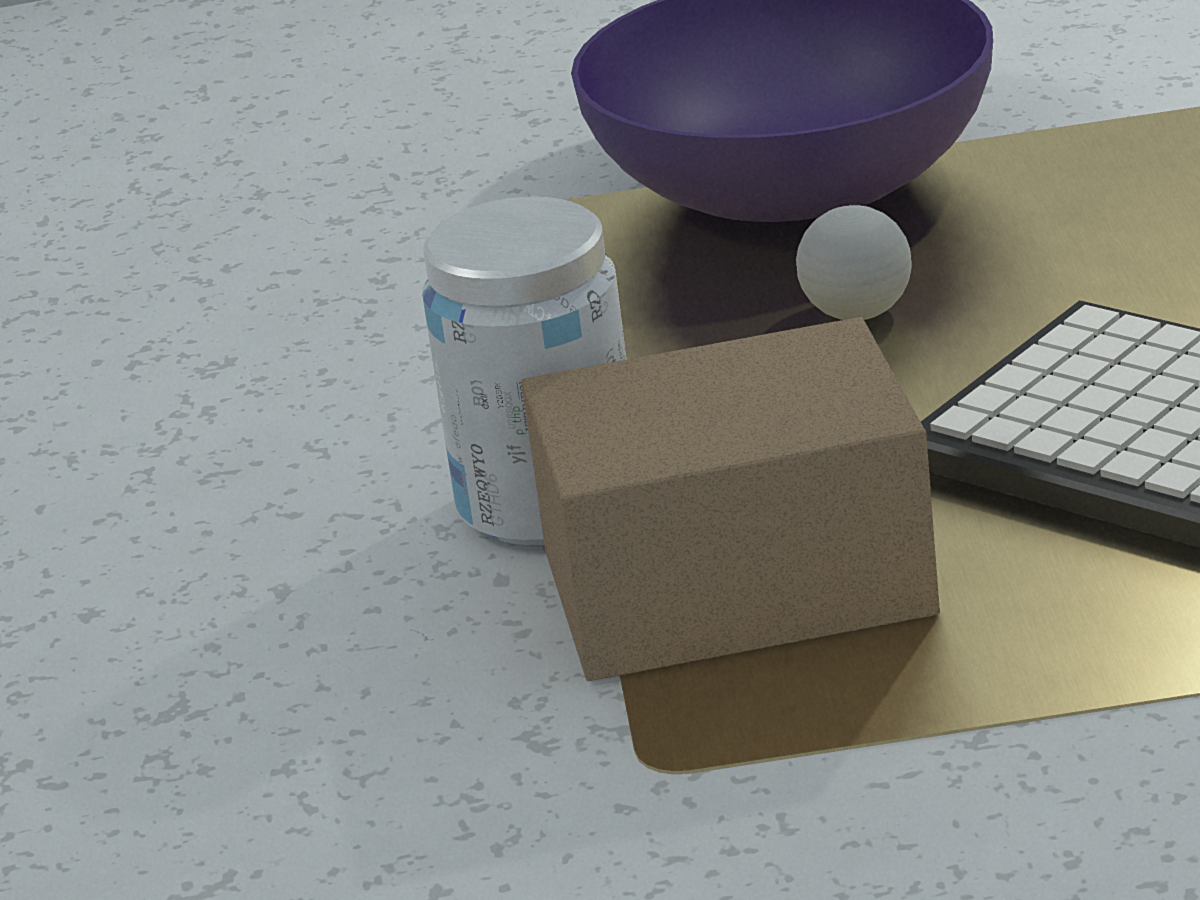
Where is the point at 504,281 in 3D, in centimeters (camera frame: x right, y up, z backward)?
(-3.5, 6.1, -122.6)

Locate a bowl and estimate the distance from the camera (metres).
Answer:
[782, 91], 1.595 metres

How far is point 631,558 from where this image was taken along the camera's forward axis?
117.4cm

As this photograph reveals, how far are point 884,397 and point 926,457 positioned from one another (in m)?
0.03

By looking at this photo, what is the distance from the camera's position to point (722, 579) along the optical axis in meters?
1.18

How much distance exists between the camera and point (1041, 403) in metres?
1.30

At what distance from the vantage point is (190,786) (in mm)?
1169

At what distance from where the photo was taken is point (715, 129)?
1.58 meters

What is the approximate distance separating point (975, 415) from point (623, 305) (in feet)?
0.69

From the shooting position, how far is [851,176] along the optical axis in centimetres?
145.1

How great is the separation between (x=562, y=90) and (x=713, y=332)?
0.953ft

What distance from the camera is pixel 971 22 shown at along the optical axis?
1.53 metres

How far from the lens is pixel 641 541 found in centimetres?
117.2

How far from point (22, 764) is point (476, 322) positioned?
22.8cm

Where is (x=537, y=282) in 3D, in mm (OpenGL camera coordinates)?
(-23, 61, -1227)

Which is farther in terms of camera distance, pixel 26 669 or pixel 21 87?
pixel 21 87

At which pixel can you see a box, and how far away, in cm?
[732, 497], 117.0 cm

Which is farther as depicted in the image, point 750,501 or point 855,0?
point 855,0

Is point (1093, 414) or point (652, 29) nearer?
point (1093, 414)
